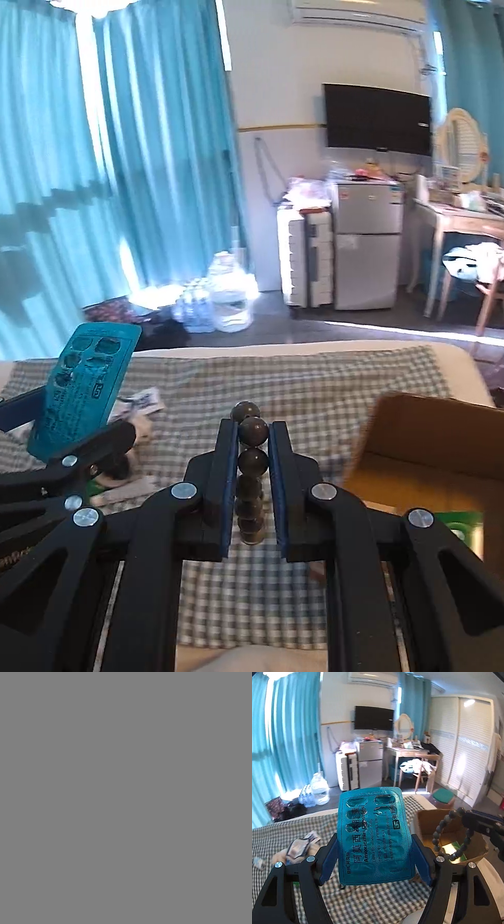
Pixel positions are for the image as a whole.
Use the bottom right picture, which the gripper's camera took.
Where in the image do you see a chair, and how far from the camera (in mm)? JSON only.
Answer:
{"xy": [424, 769], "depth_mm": 1654}

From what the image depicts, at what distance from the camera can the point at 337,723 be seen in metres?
1.58

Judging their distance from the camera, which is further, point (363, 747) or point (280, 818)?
point (363, 747)

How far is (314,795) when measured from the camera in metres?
1.53

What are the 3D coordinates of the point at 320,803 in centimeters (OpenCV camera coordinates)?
(-82.5, 7.7, 157.3)

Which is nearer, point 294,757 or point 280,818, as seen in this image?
point 280,818

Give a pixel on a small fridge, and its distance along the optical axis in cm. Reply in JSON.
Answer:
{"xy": [370, 763], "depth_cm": 178.0}

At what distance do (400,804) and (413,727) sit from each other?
2.49 meters

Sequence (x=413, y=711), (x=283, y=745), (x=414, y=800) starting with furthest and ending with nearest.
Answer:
(x=413, y=711) > (x=283, y=745) > (x=414, y=800)

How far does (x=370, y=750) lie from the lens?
66.27 inches

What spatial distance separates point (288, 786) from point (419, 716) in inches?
115.47

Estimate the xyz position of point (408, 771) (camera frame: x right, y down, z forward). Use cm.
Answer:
(45.3, -40.1, 171.7)

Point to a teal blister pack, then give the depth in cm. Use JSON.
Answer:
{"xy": [373, 835], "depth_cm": 9.8}

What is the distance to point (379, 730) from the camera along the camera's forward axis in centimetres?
190.2

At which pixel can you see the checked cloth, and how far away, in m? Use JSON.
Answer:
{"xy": [360, 904], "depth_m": 0.251}

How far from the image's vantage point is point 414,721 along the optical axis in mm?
1983

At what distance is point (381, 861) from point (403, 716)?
2415 mm

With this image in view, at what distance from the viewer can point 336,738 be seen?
170.9 centimetres

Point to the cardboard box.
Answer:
(420, 825)

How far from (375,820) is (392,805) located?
0.074ft

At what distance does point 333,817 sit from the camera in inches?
20.54

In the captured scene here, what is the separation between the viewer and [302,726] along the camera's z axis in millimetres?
1377
